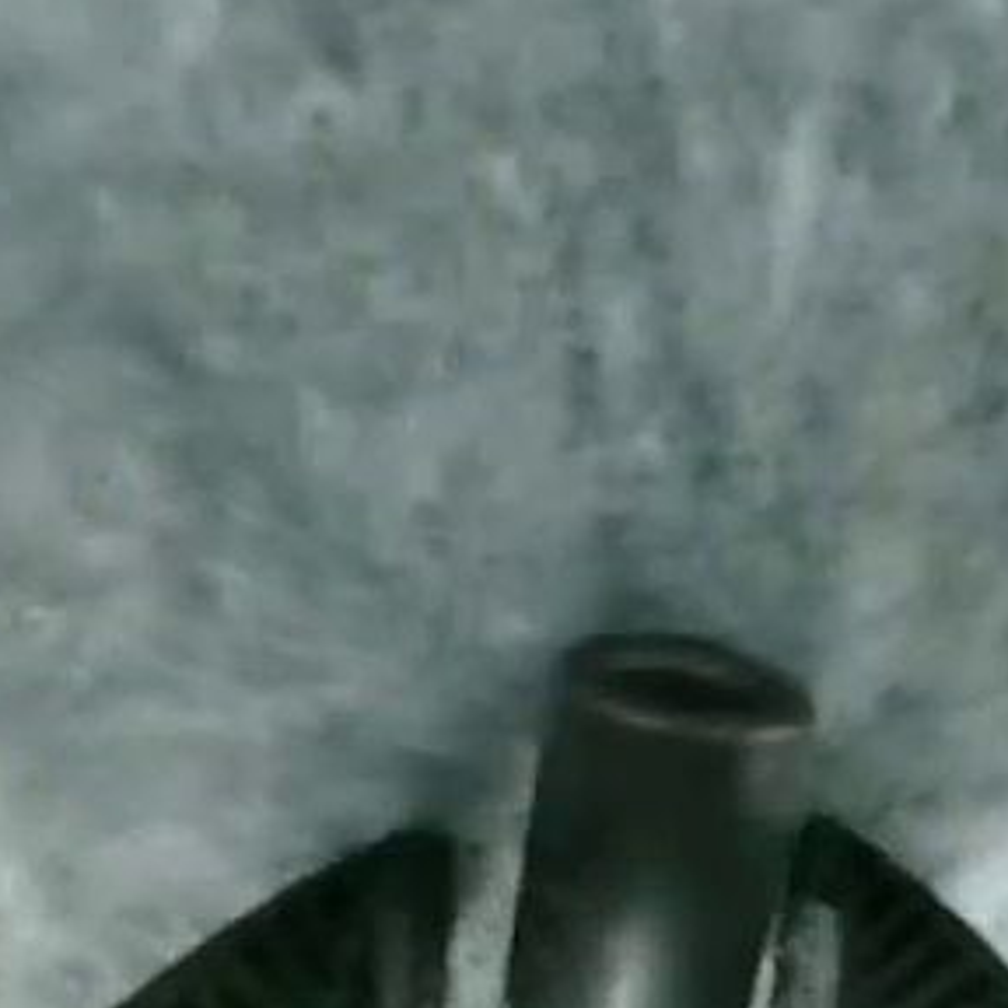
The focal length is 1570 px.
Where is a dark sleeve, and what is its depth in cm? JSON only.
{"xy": [638, 911], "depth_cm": 9.8}
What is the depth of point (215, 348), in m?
0.101
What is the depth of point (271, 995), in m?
0.100
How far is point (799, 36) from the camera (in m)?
0.099
